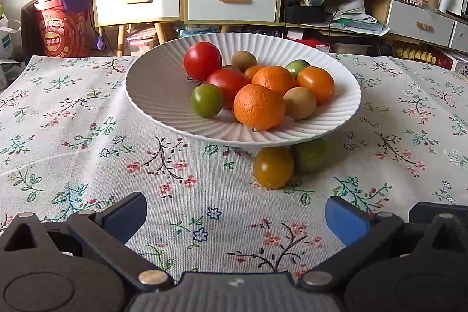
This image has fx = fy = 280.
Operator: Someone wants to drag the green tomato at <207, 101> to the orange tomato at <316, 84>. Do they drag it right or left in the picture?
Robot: right
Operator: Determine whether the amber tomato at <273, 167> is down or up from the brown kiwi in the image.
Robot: down
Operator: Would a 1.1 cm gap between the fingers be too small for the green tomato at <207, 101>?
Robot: Yes.
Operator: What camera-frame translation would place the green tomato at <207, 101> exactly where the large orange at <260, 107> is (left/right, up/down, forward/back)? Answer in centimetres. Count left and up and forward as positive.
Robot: [-3.8, -0.8, -2.8]
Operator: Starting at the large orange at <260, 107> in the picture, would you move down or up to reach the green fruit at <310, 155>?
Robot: down
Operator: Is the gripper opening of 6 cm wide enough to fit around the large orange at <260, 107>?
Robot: Yes.
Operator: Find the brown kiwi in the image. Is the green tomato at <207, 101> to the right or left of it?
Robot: left
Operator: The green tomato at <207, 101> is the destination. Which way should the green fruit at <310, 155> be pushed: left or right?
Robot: left
